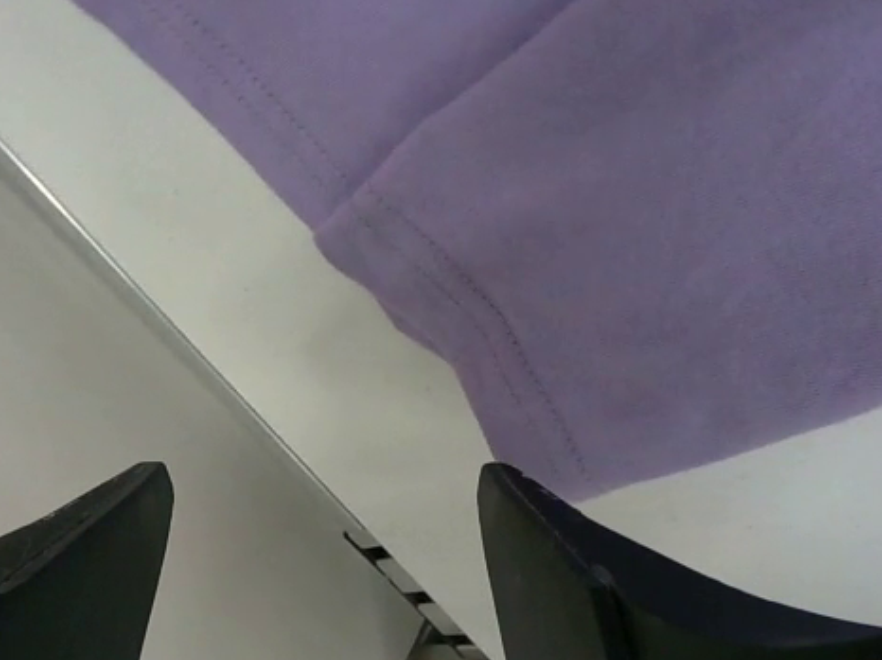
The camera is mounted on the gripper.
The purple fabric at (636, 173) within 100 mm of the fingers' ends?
Yes
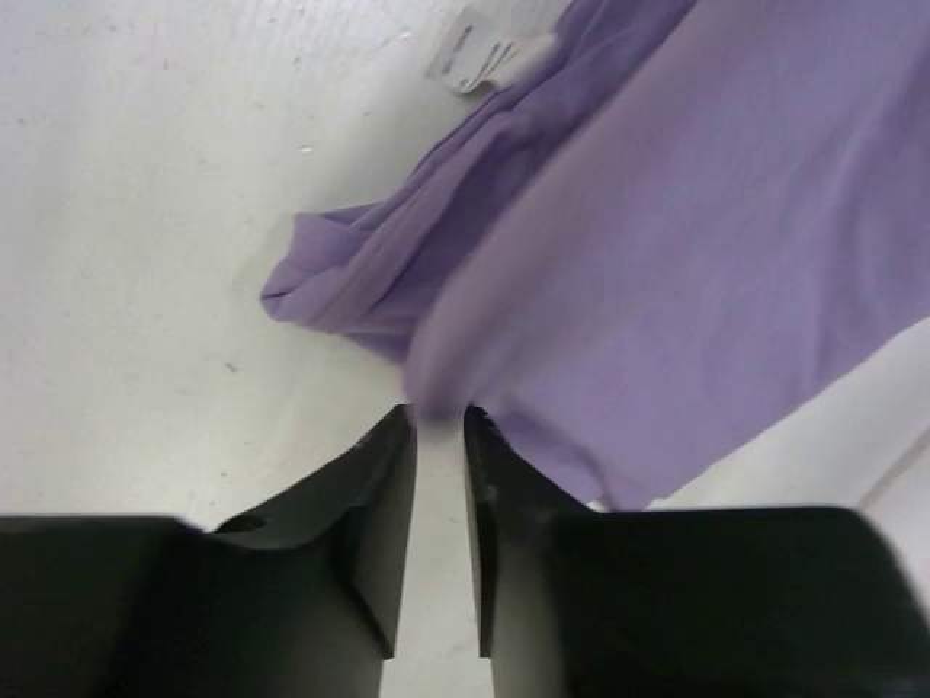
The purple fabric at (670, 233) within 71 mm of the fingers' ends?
No
